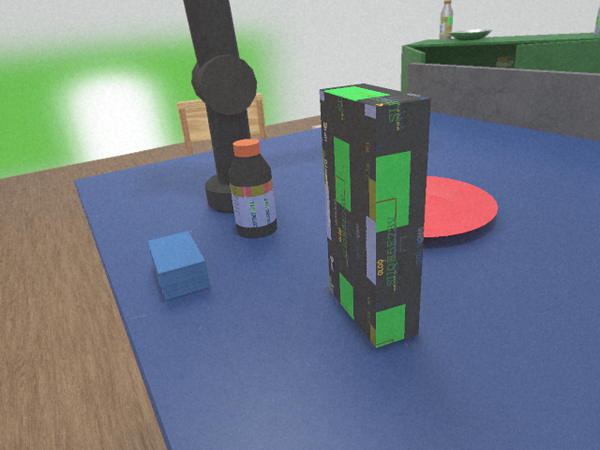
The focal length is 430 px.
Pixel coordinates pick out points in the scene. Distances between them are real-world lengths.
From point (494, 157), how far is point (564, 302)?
1.352 feet

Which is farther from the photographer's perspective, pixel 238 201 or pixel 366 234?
pixel 238 201

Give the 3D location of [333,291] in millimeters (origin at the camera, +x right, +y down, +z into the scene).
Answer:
(31, 62, 405)

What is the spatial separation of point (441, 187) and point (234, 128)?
292mm

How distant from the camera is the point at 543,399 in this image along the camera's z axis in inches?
11.16

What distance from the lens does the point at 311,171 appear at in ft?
2.427

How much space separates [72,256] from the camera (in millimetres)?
2583

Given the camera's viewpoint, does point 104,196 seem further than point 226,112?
Yes

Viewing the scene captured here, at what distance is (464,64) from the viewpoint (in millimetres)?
1941

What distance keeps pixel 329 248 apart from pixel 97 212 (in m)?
0.415

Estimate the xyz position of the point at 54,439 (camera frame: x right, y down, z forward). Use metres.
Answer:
(-0.798, 0.697, 1.415)

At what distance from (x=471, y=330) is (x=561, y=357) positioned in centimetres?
6.3

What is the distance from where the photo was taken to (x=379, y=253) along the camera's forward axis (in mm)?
303

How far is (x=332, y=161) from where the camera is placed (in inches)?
13.40

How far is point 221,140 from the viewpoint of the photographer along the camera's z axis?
575 millimetres

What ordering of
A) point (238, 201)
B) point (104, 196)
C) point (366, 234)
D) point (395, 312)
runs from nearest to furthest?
point (366, 234) < point (395, 312) < point (238, 201) < point (104, 196)

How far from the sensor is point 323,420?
0.925 ft
